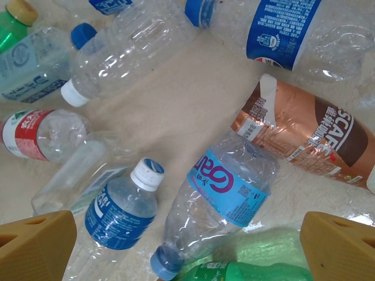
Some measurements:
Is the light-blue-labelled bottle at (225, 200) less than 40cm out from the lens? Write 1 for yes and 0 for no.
1
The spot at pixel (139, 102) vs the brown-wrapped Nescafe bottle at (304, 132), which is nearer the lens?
The brown-wrapped Nescafe bottle at (304, 132) is the nearer one.
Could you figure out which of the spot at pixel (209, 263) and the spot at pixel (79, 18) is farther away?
I think the spot at pixel (79, 18).
